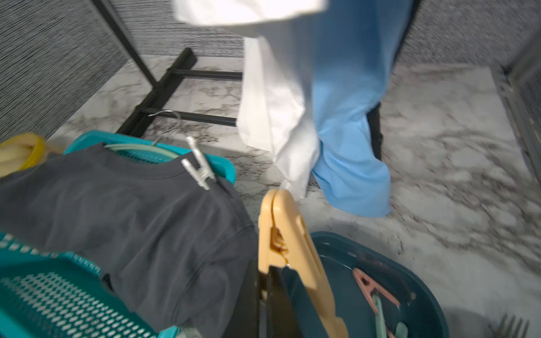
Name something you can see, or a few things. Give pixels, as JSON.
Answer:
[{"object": "beige clothespin", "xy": [280, 233]}]

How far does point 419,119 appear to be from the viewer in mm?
385

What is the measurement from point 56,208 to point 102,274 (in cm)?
11.8

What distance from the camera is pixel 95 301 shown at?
29.5cm

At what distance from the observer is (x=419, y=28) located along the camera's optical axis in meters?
0.445

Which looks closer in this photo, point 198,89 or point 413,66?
point 413,66

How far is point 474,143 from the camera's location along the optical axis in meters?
0.342

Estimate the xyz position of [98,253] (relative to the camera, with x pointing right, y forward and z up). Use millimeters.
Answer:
(-235, 268, -119)

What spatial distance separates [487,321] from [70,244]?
0.552 m

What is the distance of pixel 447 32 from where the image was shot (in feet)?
1.430

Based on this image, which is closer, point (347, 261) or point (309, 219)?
point (347, 261)

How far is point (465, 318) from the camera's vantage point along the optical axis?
0.232m

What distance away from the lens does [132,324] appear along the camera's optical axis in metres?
0.268

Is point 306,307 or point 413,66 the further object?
point 413,66

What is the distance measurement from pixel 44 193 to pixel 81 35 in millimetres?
647

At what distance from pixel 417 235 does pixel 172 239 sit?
348 mm

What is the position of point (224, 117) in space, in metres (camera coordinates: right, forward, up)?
(-0.099, 0.477, 0.111)

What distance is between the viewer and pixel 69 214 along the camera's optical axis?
28.2cm
